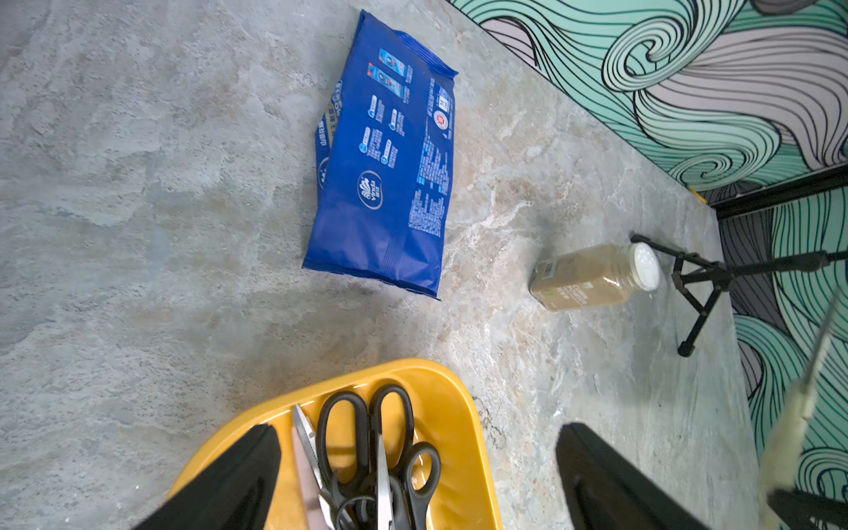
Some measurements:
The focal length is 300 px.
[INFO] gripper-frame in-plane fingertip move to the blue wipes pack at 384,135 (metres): 0.026 to the left / 0.071 up
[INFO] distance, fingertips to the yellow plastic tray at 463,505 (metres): 0.151
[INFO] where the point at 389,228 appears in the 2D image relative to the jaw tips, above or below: above
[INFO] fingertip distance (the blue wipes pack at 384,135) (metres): 0.204
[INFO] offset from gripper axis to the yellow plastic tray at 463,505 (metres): 0.031 to the right / 0.138 down
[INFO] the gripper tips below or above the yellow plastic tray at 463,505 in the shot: above
